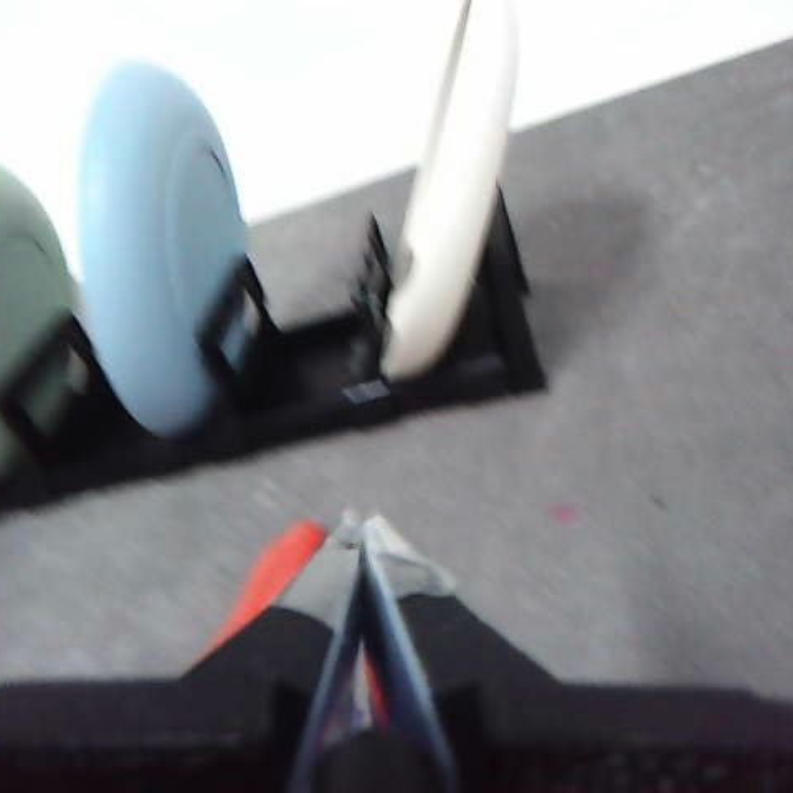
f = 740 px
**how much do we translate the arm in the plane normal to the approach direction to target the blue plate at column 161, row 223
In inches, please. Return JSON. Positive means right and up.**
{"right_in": -3.6, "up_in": 0.9}

